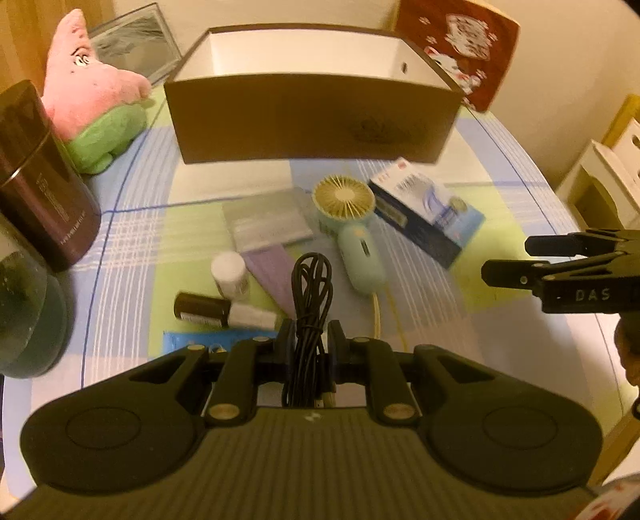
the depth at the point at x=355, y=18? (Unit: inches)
20.4 inches.

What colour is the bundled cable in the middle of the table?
The bundled cable is black.

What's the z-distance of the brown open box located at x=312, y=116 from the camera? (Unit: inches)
12.0 inches.

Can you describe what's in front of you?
I'm looking at a table with a checked cloth, with a large open box towards the back and a pink plush toy to its left. In the middle are a handheld fan, a bundled cable, a small carton, a little bottle and a few other small items. Black gripper parts show at the bottom of my view, and another black gripper reaches in from the right.

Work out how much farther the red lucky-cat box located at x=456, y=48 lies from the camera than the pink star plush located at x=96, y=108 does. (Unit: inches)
5.7 inches.

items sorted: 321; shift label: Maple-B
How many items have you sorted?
321 items.

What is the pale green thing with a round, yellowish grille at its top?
It's a small handheld fan.

